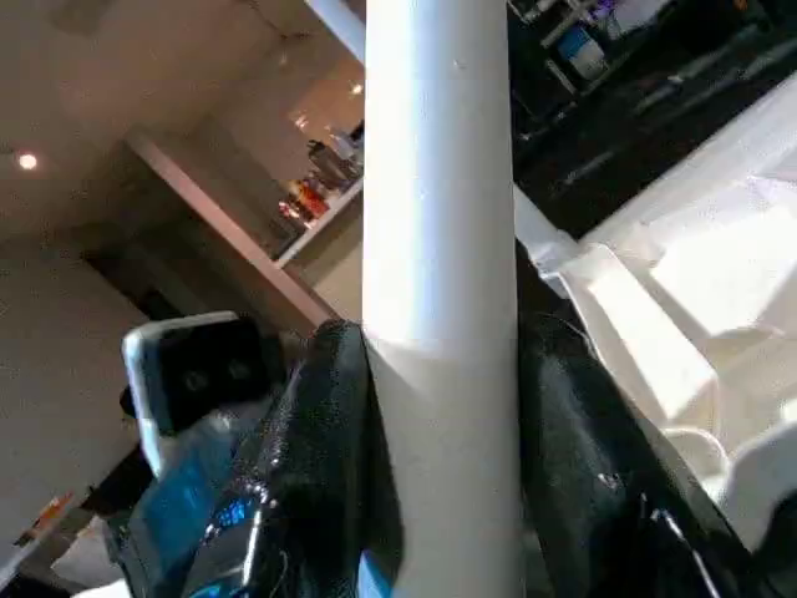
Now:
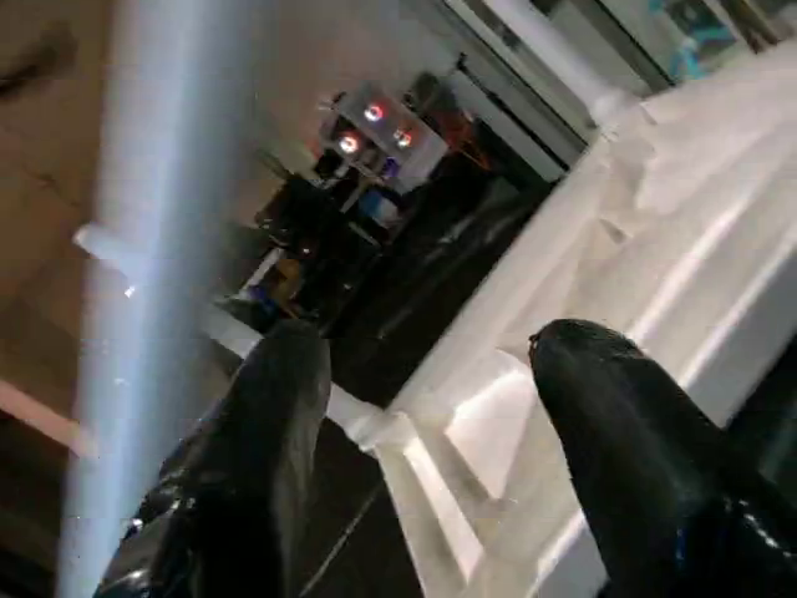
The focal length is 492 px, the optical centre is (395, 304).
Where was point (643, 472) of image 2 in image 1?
on the gripper
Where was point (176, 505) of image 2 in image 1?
on the gripper
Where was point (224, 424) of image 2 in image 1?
on the gripper
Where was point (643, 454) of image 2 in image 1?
on the gripper
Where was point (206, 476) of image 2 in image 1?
on the gripper
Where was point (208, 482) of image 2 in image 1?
on the gripper
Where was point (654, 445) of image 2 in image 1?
on the gripper
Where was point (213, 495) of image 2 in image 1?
on the gripper
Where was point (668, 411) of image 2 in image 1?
on the gripper
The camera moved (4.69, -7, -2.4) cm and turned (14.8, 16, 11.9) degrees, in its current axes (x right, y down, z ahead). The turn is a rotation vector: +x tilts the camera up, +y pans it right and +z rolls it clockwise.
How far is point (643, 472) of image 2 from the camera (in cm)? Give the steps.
Same point in image 1: it moves with the camera, so can't triangulate
Depth by eye ≈ 6.6 cm
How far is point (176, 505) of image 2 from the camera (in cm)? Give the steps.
Same point in image 1: it moves with the camera, so can't triangulate
Depth by eye ≈ 6.1 cm
